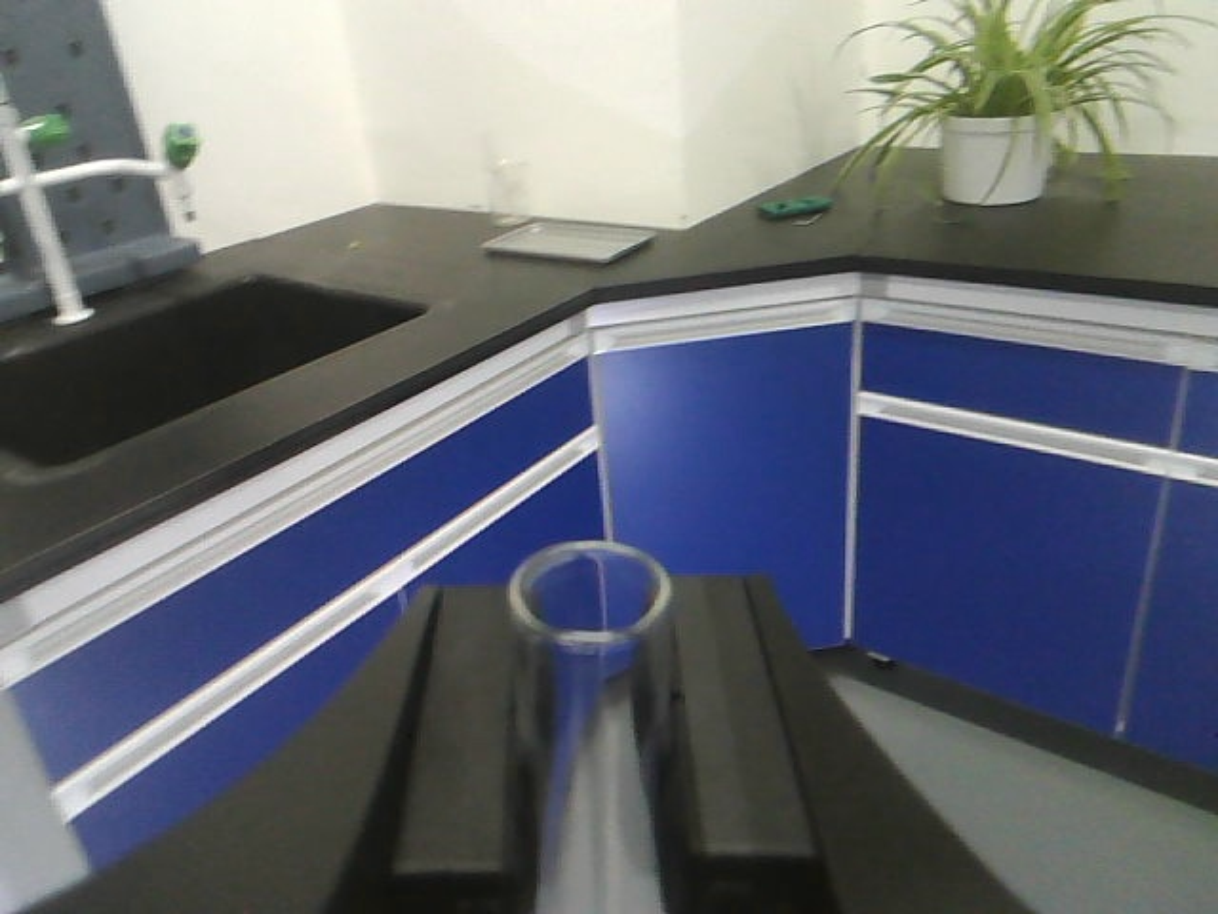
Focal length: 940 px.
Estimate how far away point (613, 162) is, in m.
1.489
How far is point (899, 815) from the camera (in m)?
0.075
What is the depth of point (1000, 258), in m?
1.195
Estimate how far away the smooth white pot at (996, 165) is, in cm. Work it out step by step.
True span: about 12.7 cm
Edge pixels: (996, 119), (996, 204)
Apparent span = 204 - 119 = 85 px
Depth = focal length * true span / apparent span = 940 * 12.7 / 85 = 140.4 cm
